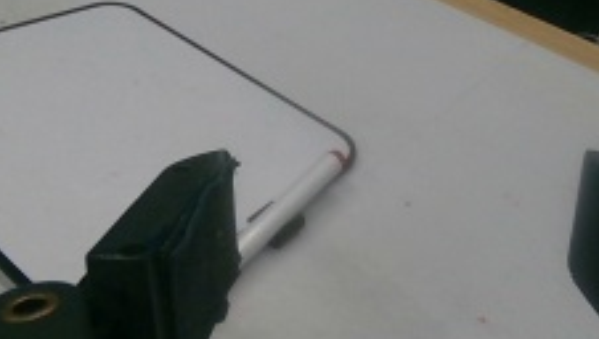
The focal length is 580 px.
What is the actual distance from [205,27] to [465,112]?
0.172 m

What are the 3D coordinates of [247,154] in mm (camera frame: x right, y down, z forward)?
(-24, -7, 276)

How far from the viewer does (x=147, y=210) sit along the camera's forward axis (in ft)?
0.278

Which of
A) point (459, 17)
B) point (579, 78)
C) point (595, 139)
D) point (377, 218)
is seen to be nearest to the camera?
point (377, 218)

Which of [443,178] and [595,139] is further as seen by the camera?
[595,139]

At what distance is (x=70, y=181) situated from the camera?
25.1 centimetres

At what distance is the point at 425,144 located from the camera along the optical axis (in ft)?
1.005

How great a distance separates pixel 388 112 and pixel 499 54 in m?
0.127

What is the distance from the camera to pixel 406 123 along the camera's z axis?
32.0 cm

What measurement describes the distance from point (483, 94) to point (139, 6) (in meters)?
0.228

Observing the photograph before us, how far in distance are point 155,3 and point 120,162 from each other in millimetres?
166

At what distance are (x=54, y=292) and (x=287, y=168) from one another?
0.664 ft

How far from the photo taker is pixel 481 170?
294 mm

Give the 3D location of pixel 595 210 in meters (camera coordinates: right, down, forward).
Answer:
(0.050, 0.007, 0.092)

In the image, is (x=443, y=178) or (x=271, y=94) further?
(x=271, y=94)

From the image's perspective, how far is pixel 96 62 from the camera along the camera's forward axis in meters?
0.322

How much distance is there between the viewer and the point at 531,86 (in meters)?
0.368

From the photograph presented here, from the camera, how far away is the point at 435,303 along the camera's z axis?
0.739ft

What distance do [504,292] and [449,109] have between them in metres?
0.134

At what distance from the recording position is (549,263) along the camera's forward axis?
0.814ft

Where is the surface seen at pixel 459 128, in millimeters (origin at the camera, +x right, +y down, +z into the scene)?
(92, -23, 322)

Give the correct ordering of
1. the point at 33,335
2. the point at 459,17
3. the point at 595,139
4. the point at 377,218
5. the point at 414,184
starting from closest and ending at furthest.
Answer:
the point at 33,335, the point at 377,218, the point at 414,184, the point at 595,139, the point at 459,17
